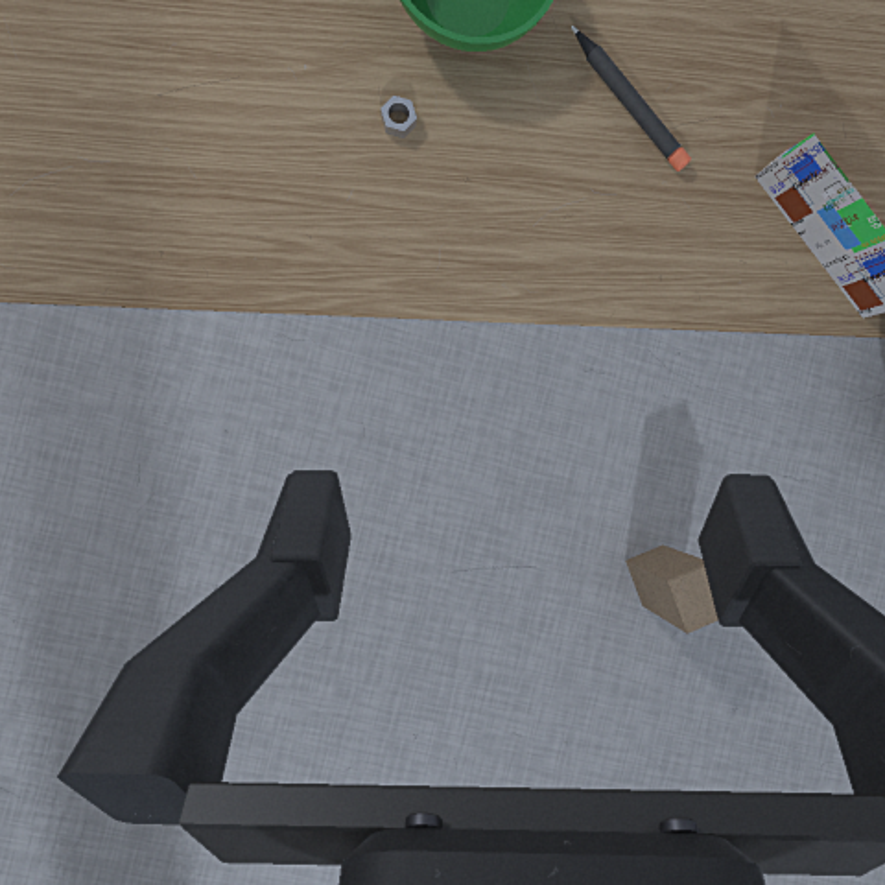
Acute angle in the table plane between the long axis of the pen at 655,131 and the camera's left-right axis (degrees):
49
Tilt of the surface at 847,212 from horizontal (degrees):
90
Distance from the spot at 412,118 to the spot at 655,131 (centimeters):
13
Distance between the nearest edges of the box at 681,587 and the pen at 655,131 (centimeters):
20
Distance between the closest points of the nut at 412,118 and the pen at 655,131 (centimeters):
9
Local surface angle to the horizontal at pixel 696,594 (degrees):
0
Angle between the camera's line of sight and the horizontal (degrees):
85
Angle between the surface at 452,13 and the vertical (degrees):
90
